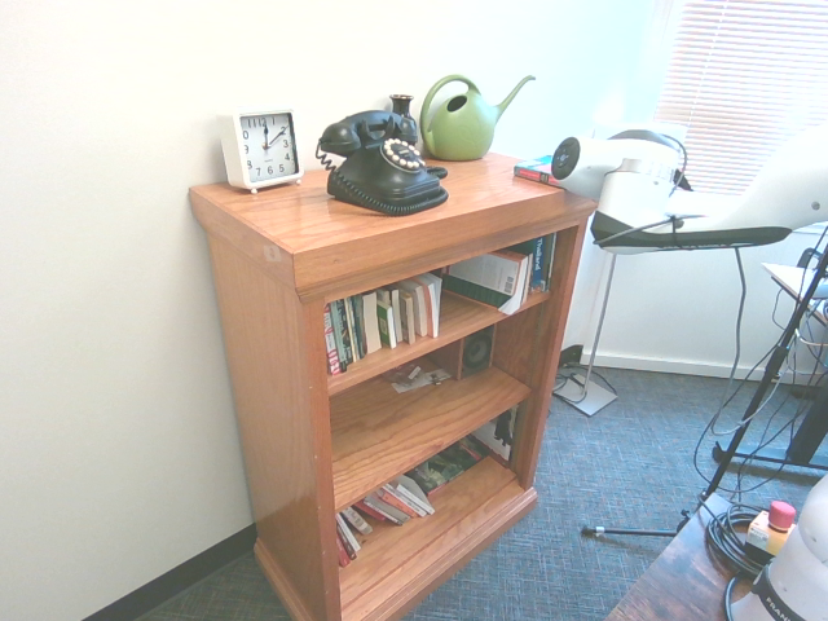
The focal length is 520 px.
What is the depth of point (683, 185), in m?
0.97
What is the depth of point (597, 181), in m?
0.81
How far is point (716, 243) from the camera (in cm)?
67.9
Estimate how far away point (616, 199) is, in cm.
75.8
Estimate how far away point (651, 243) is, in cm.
73.5
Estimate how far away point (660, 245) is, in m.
0.73
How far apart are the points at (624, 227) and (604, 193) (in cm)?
6.7
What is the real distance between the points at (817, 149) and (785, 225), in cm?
8.9
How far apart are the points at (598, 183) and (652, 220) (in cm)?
11.7
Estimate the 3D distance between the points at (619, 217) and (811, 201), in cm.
22.6
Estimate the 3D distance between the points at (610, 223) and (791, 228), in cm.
21.7
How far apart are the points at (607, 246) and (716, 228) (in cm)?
14.9
